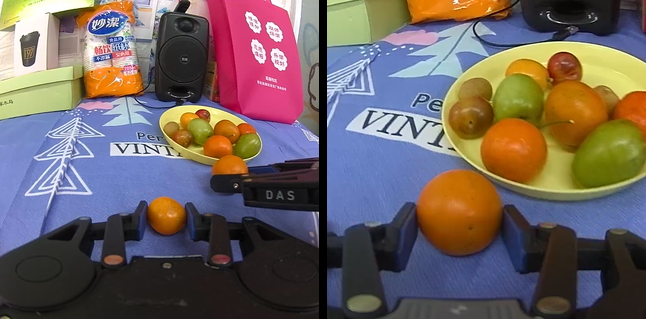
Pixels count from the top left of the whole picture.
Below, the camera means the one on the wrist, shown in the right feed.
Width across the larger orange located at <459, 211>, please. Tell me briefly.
3.6 centimetres or so.
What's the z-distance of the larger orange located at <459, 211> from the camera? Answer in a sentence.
The camera is 12.4 centimetres from the larger orange located at <459, 211>.
